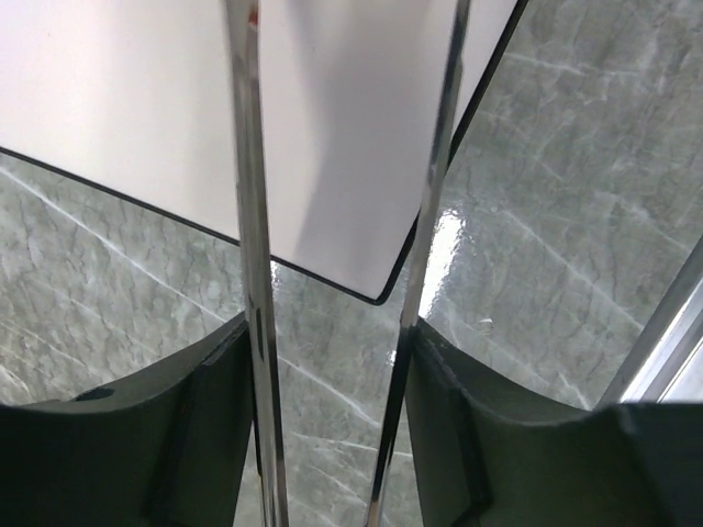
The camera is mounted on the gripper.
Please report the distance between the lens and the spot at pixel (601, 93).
16.8 cm
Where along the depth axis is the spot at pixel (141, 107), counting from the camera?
16.6 cm
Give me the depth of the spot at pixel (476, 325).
20.9 cm
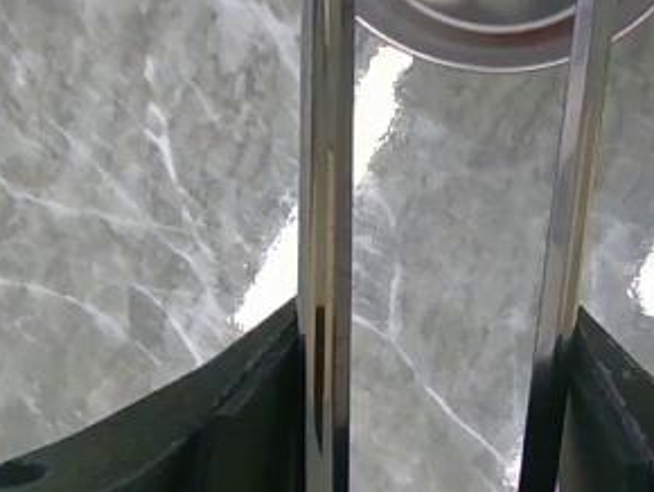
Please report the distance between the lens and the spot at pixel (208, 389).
10.5 cm
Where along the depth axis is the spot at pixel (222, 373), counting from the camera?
11.0 cm
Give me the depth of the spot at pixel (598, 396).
9.9 cm
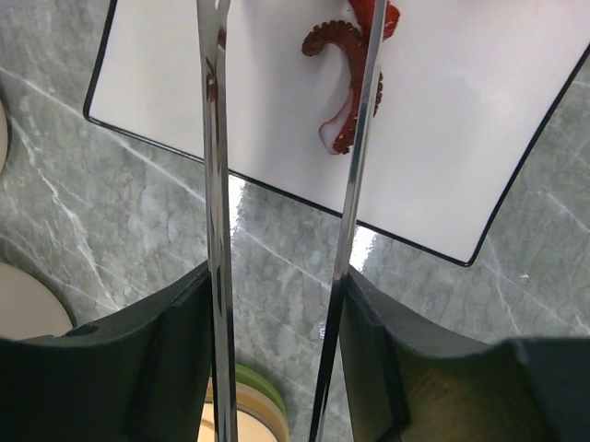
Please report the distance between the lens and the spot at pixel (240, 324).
24.5 cm
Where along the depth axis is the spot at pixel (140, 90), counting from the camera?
17.4 cm
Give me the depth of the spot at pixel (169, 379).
8.5 cm
